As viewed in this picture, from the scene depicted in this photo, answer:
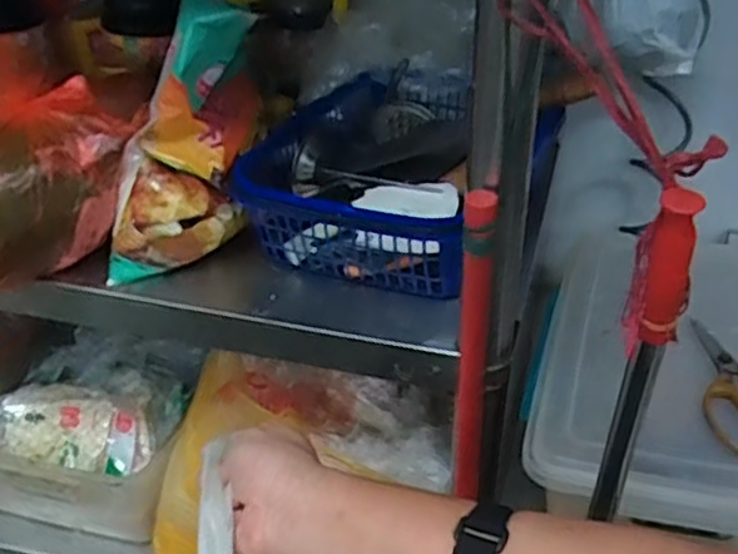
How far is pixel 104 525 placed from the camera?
104.0cm

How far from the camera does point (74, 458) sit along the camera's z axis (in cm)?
105.4

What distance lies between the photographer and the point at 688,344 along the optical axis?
736 mm

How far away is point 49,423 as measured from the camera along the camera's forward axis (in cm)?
106.4

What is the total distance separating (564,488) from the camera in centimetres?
67.2

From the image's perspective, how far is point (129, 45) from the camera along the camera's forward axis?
97.8cm

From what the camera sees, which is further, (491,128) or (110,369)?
(110,369)

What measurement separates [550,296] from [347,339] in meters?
0.61

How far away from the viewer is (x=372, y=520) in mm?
421

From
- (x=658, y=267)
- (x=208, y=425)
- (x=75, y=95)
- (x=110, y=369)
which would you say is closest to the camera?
(x=658, y=267)

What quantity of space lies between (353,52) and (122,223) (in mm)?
365

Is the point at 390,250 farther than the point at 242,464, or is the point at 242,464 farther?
the point at 390,250

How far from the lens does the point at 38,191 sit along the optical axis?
0.69 metres

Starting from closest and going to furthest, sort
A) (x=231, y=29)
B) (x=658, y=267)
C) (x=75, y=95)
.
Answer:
1. (x=658, y=267)
2. (x=231, y=29)
3. (x=75, y=95)

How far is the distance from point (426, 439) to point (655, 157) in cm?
47.7

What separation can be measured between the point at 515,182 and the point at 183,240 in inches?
13.22

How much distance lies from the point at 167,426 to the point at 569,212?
2.102ft

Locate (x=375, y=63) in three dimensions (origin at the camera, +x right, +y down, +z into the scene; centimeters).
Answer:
(0.9, -26.9, 94.2)

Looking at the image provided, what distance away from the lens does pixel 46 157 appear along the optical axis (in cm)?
69.7

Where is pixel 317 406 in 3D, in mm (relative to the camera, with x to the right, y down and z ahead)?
(-58, 152, 909)

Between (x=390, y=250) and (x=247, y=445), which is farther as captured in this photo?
(x=390, y=250)

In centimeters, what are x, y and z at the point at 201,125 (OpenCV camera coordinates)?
(-15.0, -13.8, 70.5)

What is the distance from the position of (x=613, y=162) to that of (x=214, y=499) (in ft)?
2.35
